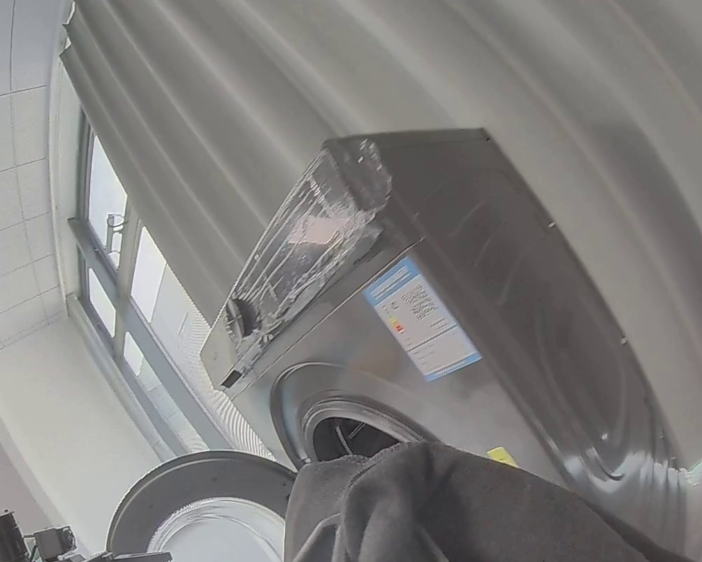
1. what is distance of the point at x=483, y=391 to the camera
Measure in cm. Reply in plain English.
The estimated depth of the point at x=483, y=391 from the camera is 30.5 centimeters.
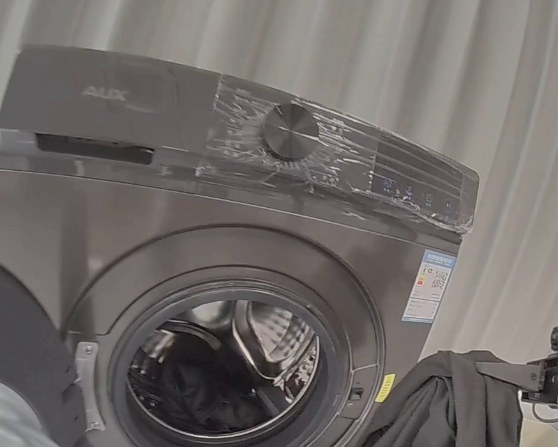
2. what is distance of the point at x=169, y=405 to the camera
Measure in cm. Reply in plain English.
The estimated depth of the point at x=169, y=405 from the camera is 53.0 centimeters.
